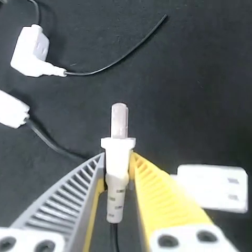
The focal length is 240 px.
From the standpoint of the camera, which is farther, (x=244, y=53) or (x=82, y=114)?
(x=82, y=114)

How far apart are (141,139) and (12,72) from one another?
17.8 centimetres

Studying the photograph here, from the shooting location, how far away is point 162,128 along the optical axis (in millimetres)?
219

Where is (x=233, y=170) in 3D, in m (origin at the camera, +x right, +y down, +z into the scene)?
(0.077, 0.032, 0.174)

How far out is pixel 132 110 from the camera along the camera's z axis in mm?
231

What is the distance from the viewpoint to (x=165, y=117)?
221 millimetres

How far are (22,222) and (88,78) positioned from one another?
0.625 feet

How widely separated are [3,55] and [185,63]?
8.66 inches

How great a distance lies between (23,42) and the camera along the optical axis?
0.24 m

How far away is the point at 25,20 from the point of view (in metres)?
0.29

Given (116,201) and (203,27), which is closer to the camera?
(116,201)

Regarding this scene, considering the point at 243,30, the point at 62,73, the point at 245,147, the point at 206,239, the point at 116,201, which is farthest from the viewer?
the point at 62,73

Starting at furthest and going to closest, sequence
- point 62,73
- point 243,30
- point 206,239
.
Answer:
point 62,73, point 243,30, point 206,239

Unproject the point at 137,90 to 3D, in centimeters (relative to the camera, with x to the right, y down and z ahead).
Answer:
(1.2, -3.5, 23.5)

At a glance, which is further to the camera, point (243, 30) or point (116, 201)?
point (243, 30)

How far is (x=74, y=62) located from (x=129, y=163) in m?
0.17

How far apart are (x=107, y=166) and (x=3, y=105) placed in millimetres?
179

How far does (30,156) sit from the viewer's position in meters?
0.25

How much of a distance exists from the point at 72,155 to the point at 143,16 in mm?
162

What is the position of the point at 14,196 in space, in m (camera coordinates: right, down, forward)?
(-0.115, 0.073, 0.246)

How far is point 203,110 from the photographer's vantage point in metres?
0.21

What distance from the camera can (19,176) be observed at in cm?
25.0

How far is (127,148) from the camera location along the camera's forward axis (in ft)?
0.40
